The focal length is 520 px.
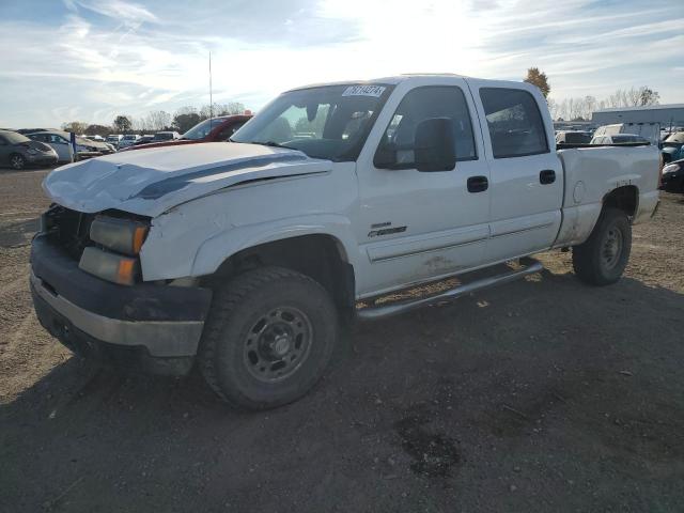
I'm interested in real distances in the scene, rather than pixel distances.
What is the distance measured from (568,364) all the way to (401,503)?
1.97 meters

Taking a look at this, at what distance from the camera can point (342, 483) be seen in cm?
251

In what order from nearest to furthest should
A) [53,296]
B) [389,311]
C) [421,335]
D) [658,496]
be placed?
[658,496], [53,296], [389,311], [421,335]

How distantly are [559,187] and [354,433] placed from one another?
9.98 ft

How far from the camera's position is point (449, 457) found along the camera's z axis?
2693mm

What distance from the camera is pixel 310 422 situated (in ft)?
9.91

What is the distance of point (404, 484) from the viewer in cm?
249

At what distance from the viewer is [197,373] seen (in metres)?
3.62

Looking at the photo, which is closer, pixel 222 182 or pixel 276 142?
pixel 222 182

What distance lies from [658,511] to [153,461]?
2.41 metres

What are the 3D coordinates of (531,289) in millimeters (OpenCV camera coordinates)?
(1998, 343, 5484)

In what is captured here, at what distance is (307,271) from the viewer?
350 centimetres

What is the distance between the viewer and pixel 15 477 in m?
2.56

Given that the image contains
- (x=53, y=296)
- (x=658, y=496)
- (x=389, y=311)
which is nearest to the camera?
(x=658, y=496)

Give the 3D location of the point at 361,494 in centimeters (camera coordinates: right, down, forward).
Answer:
(9, 111, 243)

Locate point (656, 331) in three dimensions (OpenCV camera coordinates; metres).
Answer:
(2.63, 0.63, 4.34)

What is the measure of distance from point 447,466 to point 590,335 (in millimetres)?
2283

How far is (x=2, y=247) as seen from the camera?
695 cm

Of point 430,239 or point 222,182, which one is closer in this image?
point 222,182

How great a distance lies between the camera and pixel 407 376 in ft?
11.7

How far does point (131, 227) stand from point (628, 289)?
16.5ft

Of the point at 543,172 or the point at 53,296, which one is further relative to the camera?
the point at 543,172

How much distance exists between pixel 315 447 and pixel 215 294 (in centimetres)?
99
